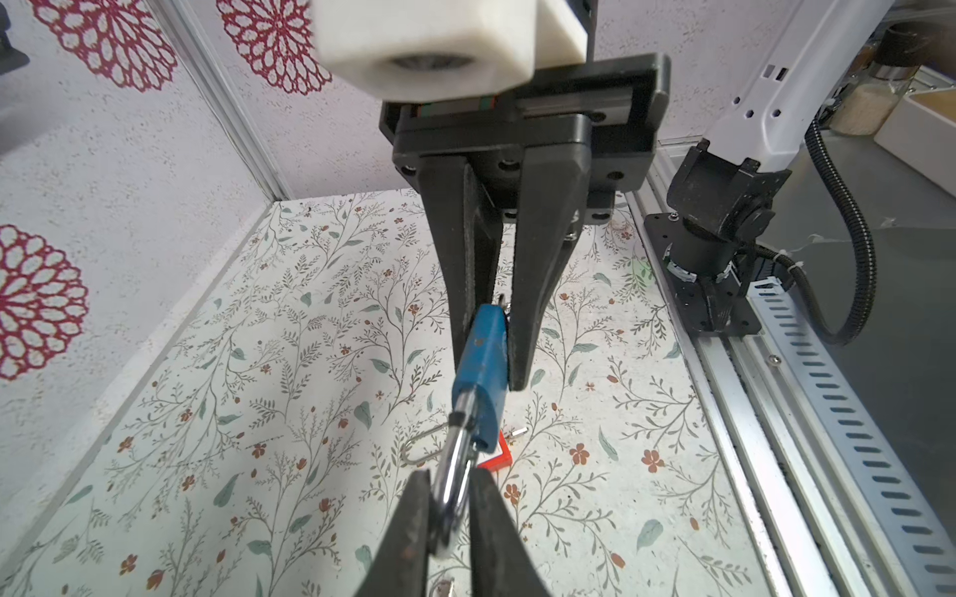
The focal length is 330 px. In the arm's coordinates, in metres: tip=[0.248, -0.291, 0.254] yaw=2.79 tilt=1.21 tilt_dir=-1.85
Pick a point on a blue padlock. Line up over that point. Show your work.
Blue padlock: at (483, 367)
Spot straight below the gripper: (446, 488)
Offset right in the image ~ 0.014 m
Offset up in the image ~ 0.030 m
Image right, in the arm's axes = (cos(yaw), sin(yaw)) = (cos(2.79), sin(2.79)) = (-0.939, 0.344)
Image up, in the arm's axes = (-sin(yaw), cos(yaw)) = (-0.344, -0.939)
Move = offset right * image right + offset up * image up = 0.014 * (-0.939, 0.344) + 0.030 * (-0.344, -0.939) = (-0.023, -0.023) m
Goal = tip + move = (0.248, -0.291) + (-0.023, -0.023) = (0.225, -0.314) m
Length of the move = sqrt((-0.023)**2 + (-0.023)**2) = 0.033 m
Lined up to begin with (within 0.02 m)? 0.033 >= 0.02, so no
